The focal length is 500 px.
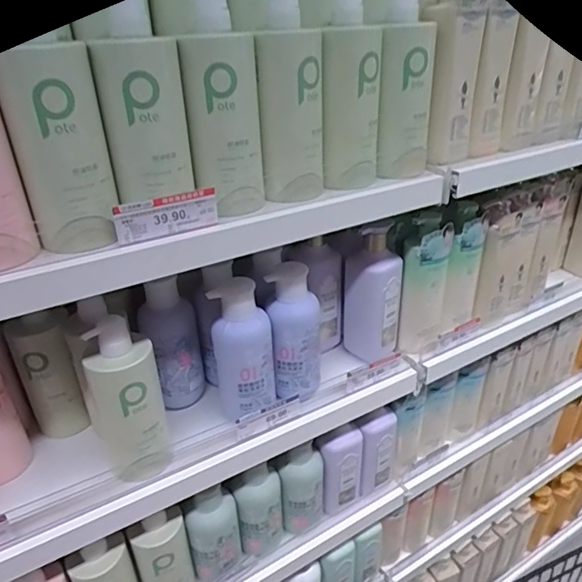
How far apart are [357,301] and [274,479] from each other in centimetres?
31.4

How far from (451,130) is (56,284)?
0.517 meters

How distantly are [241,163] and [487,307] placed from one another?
0.558 m

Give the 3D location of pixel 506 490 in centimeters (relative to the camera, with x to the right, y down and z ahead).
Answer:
(56.8, 52.6, 131.1)

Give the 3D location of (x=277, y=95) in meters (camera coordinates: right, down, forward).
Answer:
(-0.014, -0.212, 0.538)

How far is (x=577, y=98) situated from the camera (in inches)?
29.91

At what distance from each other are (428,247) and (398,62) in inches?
10.95

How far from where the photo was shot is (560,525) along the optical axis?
149.8 centimetres

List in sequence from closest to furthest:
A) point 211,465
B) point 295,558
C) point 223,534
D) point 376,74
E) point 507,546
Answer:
point 376,74 < point 211,465 < point 223,534 < point 295,558 < point 507,546

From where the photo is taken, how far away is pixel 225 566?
791 mm

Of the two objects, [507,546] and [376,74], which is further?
[507,546]

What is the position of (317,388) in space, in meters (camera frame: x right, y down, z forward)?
(0.040, 0.145, 0.745)

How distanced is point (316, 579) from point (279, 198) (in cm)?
80.9

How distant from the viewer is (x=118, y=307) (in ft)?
2.223

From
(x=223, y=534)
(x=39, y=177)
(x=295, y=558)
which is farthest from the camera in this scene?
(x=295, y=558)

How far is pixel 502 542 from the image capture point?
4.297 ft

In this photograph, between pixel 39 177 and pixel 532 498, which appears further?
pixel 532 498

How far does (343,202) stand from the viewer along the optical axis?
589mm

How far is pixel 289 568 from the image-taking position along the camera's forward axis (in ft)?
2.793

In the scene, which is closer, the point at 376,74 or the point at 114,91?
the point at 114,91

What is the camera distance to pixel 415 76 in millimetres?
589

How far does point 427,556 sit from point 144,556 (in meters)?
0.758

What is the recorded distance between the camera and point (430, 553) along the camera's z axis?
3.870 feet
